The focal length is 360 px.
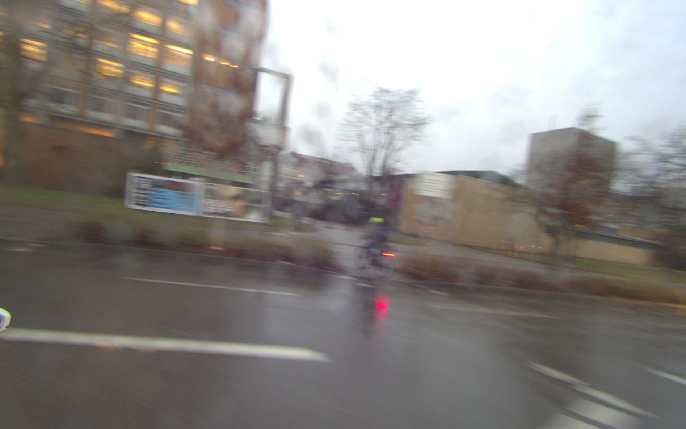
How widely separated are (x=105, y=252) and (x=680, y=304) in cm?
1975

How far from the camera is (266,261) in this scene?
1022cm

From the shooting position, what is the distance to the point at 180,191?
60.7 ft

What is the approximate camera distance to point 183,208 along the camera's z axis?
1862cm

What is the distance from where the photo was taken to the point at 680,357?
608 centimetres

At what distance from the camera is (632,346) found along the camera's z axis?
6364 mm

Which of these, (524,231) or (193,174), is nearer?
(193,174)

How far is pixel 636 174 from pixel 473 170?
31.9 meters

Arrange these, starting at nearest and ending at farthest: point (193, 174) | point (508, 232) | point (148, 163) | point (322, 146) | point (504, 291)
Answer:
1. point (504, 291)
2. point (193, 174)
3. point (148, 163)
4. point (508, 232)
5. point (322, 146)

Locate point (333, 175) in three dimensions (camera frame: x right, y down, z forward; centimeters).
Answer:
(-122, -504, 4844)

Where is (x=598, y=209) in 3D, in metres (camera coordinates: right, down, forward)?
(9.15, -0.18, 12.69)

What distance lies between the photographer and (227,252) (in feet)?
33.8

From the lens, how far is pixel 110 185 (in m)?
27.4

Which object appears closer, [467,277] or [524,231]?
[467,277]

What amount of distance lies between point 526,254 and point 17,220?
1200 inches

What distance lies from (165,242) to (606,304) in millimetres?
14084

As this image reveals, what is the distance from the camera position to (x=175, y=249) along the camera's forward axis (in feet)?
32.9

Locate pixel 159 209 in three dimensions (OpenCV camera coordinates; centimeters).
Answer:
(-940, -21, 1837)

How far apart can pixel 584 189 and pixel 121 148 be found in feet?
107

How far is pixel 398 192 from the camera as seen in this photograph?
63.5 m

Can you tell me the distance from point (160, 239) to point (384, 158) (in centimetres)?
3614

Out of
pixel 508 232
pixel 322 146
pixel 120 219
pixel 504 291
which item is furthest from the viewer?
pixel 322 146

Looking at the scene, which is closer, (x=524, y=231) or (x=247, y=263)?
(x=247, y=263)
